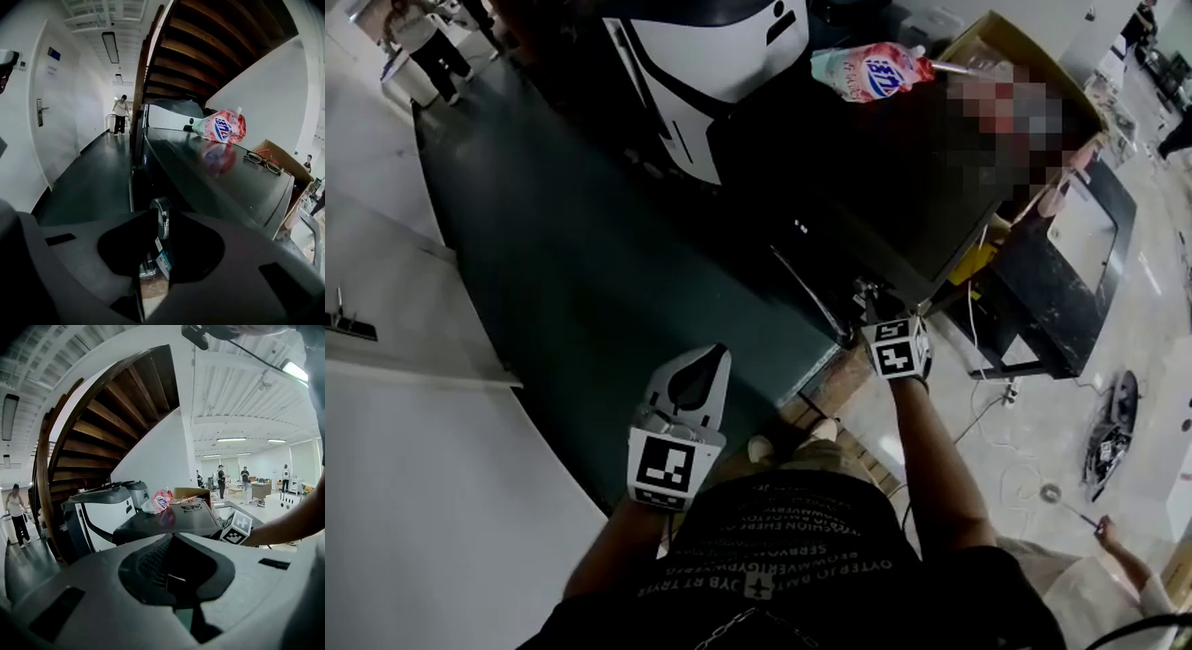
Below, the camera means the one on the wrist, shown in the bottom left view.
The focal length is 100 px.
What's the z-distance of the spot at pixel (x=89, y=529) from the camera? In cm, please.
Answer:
approximately 67.6 cm
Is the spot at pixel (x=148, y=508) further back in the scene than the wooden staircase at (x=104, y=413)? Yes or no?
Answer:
no
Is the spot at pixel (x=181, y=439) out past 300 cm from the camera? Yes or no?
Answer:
no
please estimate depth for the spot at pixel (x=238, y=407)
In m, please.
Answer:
approximately 1.433 m
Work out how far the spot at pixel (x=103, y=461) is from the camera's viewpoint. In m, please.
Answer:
approximately 1.727 m
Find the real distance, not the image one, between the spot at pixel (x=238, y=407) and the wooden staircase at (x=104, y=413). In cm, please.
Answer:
approximately 268.8 cm
